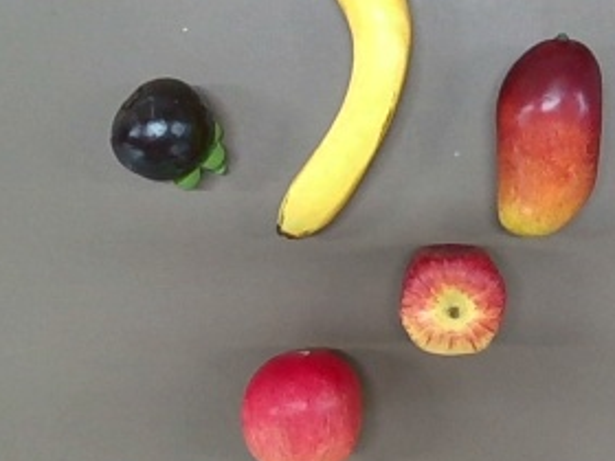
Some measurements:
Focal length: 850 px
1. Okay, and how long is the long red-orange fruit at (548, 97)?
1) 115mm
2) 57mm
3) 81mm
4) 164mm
1)
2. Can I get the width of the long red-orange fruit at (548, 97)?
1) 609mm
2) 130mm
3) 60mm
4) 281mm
3)
